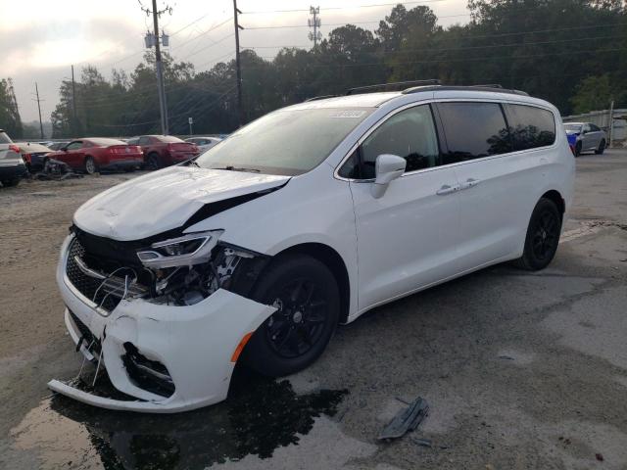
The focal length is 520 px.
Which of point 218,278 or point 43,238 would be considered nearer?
point 218,278

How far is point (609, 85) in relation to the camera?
5272 cm

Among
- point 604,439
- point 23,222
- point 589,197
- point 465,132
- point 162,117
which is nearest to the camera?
point 604,439

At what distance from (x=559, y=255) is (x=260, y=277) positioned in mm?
4561

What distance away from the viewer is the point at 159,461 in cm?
258

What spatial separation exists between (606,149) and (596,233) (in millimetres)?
26862

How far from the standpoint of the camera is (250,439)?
2.75 metres

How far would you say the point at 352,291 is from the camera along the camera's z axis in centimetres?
355

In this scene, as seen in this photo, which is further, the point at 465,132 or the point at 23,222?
the point at 23,222

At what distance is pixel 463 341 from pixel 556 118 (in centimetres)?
310

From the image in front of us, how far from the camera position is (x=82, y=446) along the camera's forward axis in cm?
272

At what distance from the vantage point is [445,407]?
3.00 m

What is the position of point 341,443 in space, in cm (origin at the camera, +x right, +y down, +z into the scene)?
(15, 108, 270)

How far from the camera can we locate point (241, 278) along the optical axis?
2.91 meters

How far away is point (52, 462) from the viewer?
2.61 metres

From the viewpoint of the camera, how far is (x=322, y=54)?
72.9 metres

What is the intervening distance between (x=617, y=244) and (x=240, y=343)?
577cm

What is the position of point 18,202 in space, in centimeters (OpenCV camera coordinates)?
(-664, -74, 1164)

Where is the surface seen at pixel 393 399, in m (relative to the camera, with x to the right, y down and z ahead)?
(0.48, 0.98, 3.09)

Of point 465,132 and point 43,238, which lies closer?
point 465,132

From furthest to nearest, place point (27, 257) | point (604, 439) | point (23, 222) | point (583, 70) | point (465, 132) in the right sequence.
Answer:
point (583, 70) → point (23, 222) → point (27, 257) → point (465, 132) → point (604, 439)

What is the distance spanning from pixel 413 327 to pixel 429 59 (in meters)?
65.7

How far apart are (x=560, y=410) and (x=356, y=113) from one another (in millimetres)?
2422
